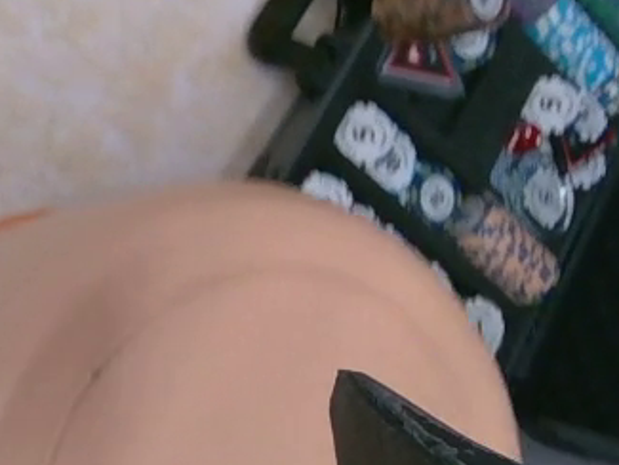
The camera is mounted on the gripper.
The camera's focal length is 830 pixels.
**Question:** What's the depth to the surface at x=21, y=444? Answer in a sentence.
**Answer:** The estimated depth of the surface at x=21, y=444 from the camera is 202 millimetres.

**Question:** How far do you reckon the surface at x=21, y=444 is from the surface at x=168, y=20? Answer in a sentence.
**Answer:** Taking depth into account, the surface at x=21, y=444 and the surface at x=168, y=20 are 356 millimetres apart.

**Question:** how far away is the surface at x=84, y=275 from the camera in this shot
Answer in a sentence.
**Answer:** The camera sees the surface at x=84, y=275 at a depth of 219 millimetres.

**Question:** Find the distance between the surface at x=322, y=79 and the camera. Answer in a sentence.
**Answer:** The distance between the lens and the surface at x=322, y=79 is 500 millimetres.

**Question:** What's the camera depth reading for the surface at x=155, y=185? Tell me briefly.
**Answer:** The scene depth at the surface at x=155, y=185 is 491 millimetres.

